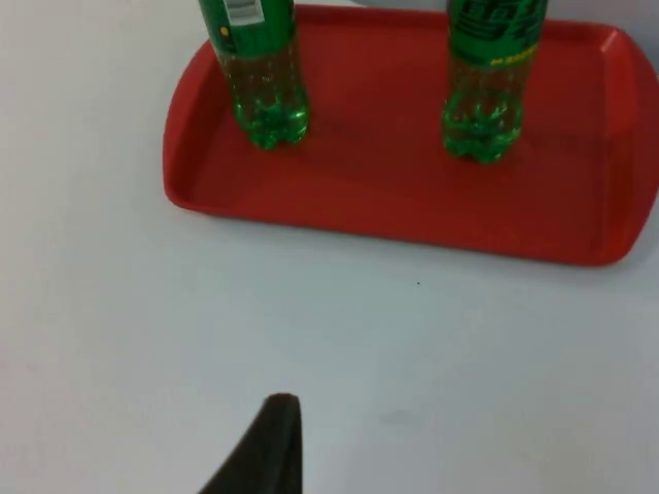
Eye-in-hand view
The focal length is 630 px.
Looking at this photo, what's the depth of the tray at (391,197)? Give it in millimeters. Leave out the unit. 487
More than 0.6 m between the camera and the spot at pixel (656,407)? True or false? False
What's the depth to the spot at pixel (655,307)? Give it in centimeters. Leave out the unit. 42.1
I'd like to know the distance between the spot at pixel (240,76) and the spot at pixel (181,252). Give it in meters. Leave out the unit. 0.139
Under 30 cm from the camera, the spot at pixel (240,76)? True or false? False
